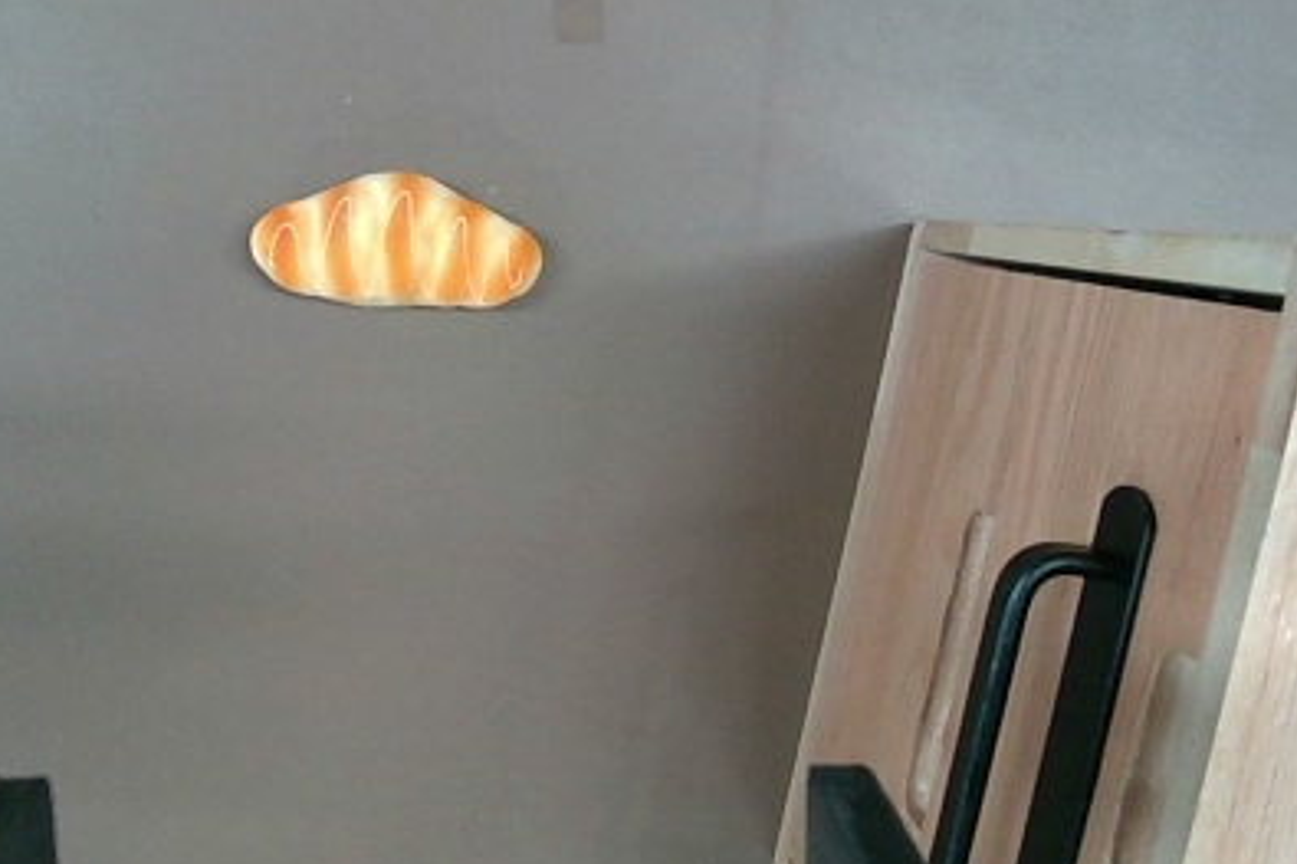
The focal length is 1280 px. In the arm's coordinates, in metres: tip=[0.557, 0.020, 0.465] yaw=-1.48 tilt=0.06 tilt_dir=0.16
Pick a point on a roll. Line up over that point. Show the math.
Roll: at (395, 244)
Going straight down, the gripper lands at: (492, 329)
Error right in the picture ~ -0.043 m
Error up in the picture ~ 0.043 m
Picture right, in the arm's axes = (cos(yaw), sin(yaw)) = (cos(-1.48), sin(-1.48)) = (0.091, -0.996)
Picture up, in the arm's axes = (-sin(yaw), cos(yaw)) = (0.996, 0.091)
Move = error right * picture right + error up * picture up = -0.043 * (0.091, -0.996) + 0.043 * (0.996, 0.091) = (0.039, 0.047) m
New position = tip + move = (0.557, 0.020) + (0.039, 0.047) = (0.596, 0.067) m
Length of the move = sqrt(0.039**2 + 0.047**2) = 0.061 m
Lined up before the move (within 0.02 m)? 0.061 >= 0.02, so no
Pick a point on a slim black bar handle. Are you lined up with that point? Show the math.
Slim black bar handle: at (1091, 684)
Going straight down, the gripper lands at: (492, 329)
Error right in the picture ~ 0.180 m
Error up in the picture ~ -0.078 m
Picture right, in the arm's axes = (cos(yaw), sin(yaw)) = (cos(-1.48), sin(-1.48)) = (0.091, -0.996)
Picture up, in the arm's axes = (-sin(yaw), cos(yaw)) = (0.996, 0.091)
Move = error right * picture right + error up * picture up = 0.180 * (0.091, -0.996) + (-0.078) * (0.996, 0.091) = (-0.061, -0.186) m
New position = tip + move = (0.557, 0.020) + (-0.061, -0.186) = (0.496, -0.166) m
Length of the move = sqrt((-0.061)**2 + (-0.186)**2) = 0.196 m
Lined up (within 0.02 m)? 0.196 >= 0.02, so no
